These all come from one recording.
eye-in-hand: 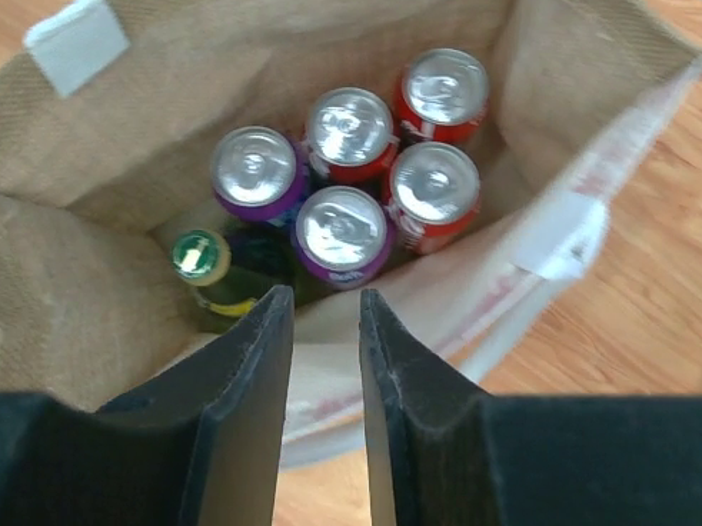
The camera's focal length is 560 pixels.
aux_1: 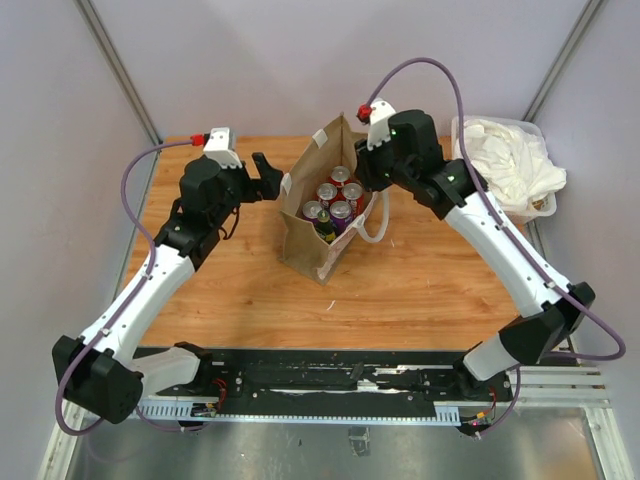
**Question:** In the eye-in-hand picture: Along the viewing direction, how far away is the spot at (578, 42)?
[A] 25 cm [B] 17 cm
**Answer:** A

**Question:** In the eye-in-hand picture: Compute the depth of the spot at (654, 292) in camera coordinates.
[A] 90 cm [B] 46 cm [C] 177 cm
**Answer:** B

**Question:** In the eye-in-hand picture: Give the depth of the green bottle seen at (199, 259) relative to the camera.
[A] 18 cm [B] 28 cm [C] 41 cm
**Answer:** B

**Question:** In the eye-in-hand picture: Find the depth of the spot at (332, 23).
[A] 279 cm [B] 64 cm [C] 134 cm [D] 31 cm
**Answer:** D

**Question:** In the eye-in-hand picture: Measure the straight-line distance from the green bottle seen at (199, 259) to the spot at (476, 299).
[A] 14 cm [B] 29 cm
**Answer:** A

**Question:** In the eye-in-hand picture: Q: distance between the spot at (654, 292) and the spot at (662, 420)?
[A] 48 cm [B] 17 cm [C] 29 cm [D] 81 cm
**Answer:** A

